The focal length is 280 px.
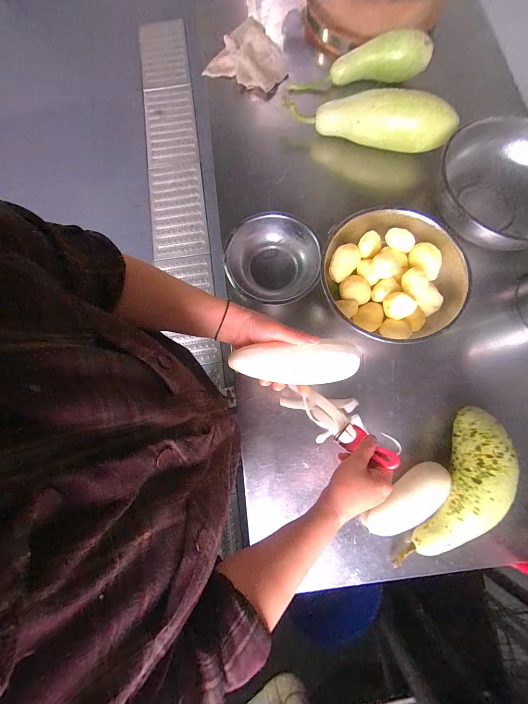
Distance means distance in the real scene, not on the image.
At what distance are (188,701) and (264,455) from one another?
0.30 metres

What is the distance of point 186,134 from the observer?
1755mm

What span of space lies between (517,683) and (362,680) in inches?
15.49

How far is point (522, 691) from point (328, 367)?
964mm

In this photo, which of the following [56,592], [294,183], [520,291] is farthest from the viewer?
[294,183]

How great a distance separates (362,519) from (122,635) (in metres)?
0.41

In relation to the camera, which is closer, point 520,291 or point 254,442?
point 254,442

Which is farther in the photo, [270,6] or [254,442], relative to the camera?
[270,6]

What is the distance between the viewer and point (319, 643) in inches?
37.64

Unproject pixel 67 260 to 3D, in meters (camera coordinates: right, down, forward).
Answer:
(-0.177, -0.082, 0.253)

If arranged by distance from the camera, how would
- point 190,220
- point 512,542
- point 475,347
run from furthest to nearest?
point 190,220 > point 475,347 > point 512,542

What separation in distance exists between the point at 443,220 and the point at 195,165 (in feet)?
5.05

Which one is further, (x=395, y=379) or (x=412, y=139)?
(x=412, y=139)

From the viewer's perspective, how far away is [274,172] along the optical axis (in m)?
0.76

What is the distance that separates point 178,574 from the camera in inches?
7.71

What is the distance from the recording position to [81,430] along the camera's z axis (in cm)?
17.4

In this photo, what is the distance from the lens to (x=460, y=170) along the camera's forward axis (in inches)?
24.27

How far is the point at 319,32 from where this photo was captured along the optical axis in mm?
801

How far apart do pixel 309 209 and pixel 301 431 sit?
0.61m

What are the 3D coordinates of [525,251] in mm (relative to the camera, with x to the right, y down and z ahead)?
(538, -206, 576)

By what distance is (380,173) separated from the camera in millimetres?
686

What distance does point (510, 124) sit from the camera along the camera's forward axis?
574mm

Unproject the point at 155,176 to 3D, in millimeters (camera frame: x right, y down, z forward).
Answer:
(-624, -1007, 1607)
